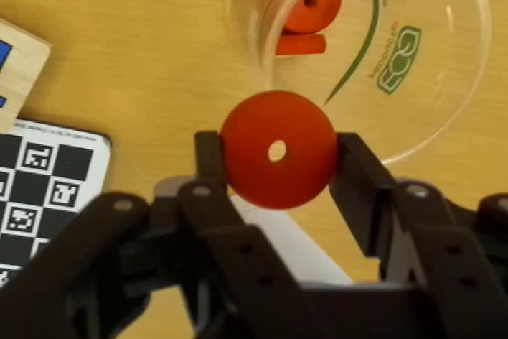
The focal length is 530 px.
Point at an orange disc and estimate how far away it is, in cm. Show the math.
Pixel: (278, 117)
Opposite edges: (271, 91), (289, 207)
Size in the image = sqrt((289 - 271)**2 + (207 - 91)**2) = 117 px
Actual size ~ 3.4 cm
Distance = focal length * actual size / size in the image = 530 * 3.4 / 117 = 15.4 cm
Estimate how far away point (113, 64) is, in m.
0.294
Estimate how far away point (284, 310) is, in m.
0.080
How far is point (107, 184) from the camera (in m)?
0.319
